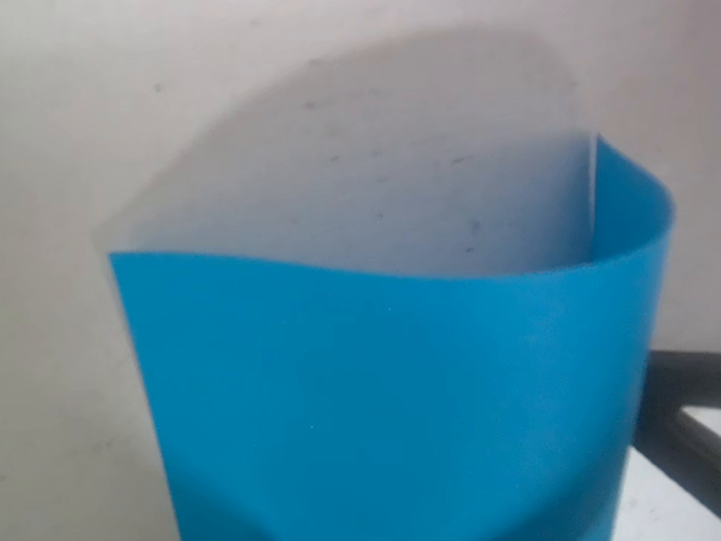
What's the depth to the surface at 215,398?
~8 centimeters.
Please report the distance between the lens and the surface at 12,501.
~6 centimeters.
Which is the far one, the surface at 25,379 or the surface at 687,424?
The surface at 687,424.
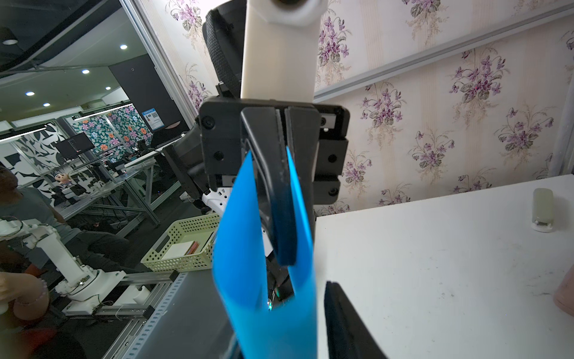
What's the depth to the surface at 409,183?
~68 centimeters.
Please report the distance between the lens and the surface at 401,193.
~70 centimeters.
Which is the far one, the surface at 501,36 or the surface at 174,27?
The surface at 174,27.
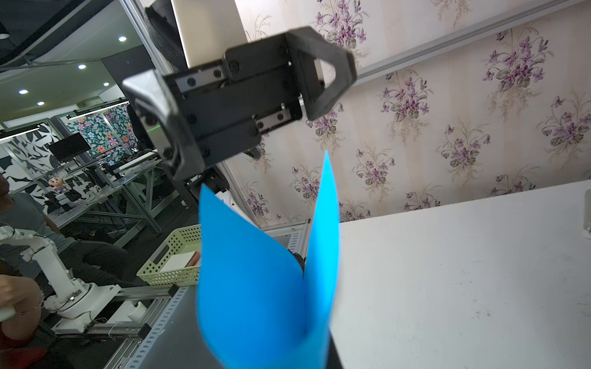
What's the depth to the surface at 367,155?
~66 centimeters.
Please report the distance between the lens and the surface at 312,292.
~7 centimeters.
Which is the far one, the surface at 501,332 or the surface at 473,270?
The surface at 473,270.
